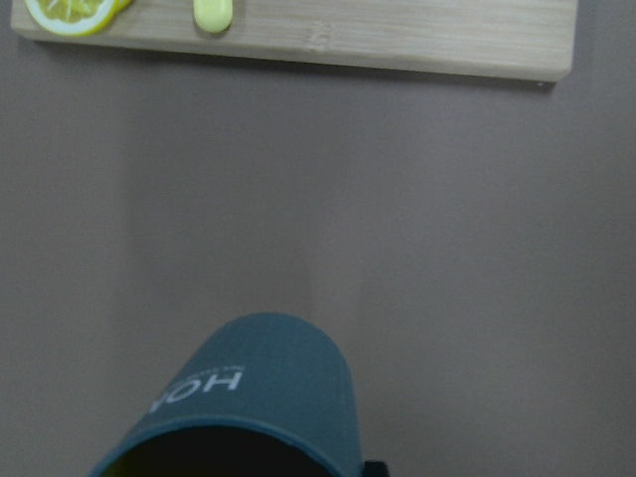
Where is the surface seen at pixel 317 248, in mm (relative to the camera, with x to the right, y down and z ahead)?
(-1, 7, 283)

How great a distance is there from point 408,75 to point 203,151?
0.441 ft

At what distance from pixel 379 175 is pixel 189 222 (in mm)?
121

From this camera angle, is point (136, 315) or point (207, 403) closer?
point (207, 403)

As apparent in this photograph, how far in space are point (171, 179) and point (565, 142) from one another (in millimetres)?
241

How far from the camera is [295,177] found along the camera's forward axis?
0.928ft

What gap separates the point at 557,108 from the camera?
27.4 cm

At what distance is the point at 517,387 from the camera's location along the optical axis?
0.908 feet

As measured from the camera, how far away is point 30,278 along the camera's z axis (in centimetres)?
29.2

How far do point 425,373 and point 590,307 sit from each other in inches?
4.16

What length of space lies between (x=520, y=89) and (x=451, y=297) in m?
0.131

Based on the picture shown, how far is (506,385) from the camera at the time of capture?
0.277m

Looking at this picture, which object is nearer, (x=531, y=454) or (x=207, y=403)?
(x=207, y=403)

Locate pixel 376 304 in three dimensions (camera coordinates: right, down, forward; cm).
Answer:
(3.5, 4.1, 28.1)

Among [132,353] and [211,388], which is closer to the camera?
[211,388]

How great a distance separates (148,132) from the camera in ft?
0.943

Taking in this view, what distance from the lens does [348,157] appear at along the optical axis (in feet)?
0.922

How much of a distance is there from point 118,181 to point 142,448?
18.6 centimetres

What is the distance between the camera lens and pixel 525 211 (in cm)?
27.6

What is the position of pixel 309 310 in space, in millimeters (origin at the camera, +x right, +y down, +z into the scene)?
(-6, 45, 283)

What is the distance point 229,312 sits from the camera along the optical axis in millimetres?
285
